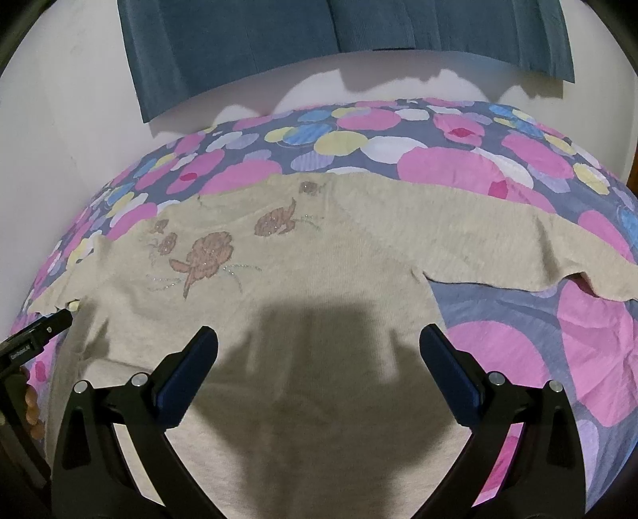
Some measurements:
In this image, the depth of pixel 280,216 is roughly 11.5 in.
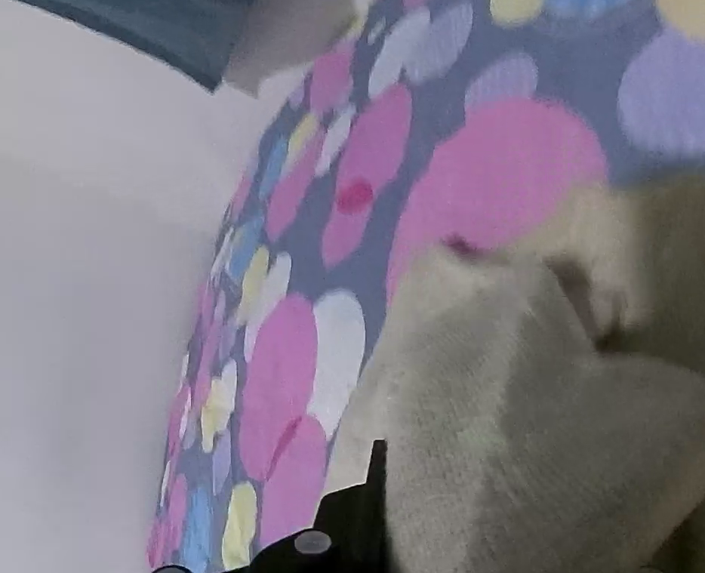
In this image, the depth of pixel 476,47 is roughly 11.9 in.
